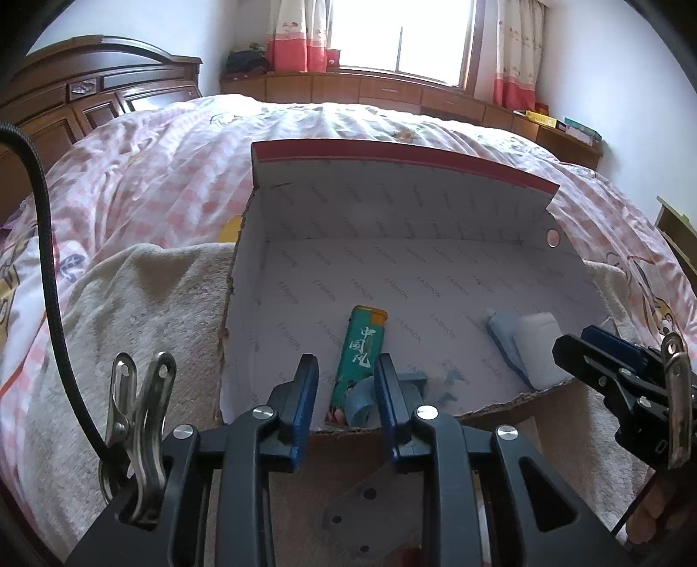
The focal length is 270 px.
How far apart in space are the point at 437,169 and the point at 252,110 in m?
0.944

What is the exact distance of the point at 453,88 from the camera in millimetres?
1943

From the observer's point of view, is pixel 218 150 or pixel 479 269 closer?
pixel 479 269

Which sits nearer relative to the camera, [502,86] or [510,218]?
[510,218]

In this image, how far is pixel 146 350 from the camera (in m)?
0.150

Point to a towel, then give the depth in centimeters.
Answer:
[130,314], 16.1 centimeters

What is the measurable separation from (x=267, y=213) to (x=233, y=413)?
0.499 ft

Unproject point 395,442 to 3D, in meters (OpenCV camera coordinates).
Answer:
(0.013, 0.043, 0.068)

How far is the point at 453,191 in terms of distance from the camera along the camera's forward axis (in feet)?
0.656

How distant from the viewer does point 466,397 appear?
15.1cm

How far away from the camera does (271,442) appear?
69 mm

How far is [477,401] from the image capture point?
0.491ft

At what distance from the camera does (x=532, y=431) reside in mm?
117

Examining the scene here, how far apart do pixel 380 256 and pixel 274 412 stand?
16.8 cm

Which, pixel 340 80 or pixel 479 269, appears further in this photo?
pixel 340 80

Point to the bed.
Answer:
(174,166)

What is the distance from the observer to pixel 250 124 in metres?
0.428

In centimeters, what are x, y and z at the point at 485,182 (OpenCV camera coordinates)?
(11.5, -9.3, 19.2)

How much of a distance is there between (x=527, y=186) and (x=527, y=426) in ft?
0.653
